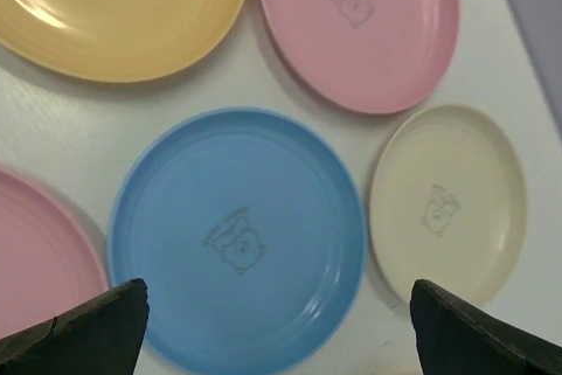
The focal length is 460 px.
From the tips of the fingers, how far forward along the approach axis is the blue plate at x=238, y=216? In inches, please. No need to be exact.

About 6 inches along the axis.

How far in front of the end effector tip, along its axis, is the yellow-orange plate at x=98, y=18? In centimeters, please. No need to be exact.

Around 22 centimeters forward.

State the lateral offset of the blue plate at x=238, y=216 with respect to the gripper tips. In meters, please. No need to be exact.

0.04 meters to the left to line up with the blue plate at x=238, y=216.

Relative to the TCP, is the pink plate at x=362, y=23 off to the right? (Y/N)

Y

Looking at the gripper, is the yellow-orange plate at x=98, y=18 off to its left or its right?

Left, that's it.

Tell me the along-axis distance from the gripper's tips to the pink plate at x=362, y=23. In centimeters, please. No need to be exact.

Something like 31 centimeters.

